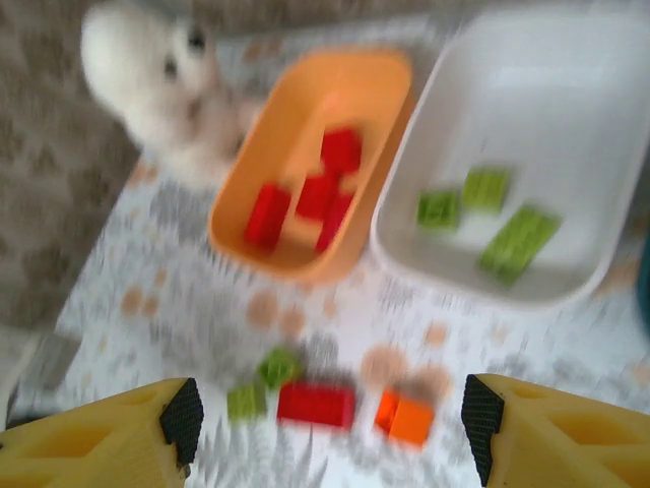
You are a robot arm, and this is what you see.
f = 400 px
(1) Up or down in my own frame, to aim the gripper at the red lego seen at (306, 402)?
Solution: The gripper should go down.
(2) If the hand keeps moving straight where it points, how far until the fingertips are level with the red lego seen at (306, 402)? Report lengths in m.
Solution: 0.178 m.
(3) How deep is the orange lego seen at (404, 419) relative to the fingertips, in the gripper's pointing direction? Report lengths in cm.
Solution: About 13.8 cm.
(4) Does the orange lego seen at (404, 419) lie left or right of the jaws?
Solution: It's right for the orange lego seen at (404, 419).
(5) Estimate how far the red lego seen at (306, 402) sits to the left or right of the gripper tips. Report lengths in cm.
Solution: Probably 1.8 cm to the left.
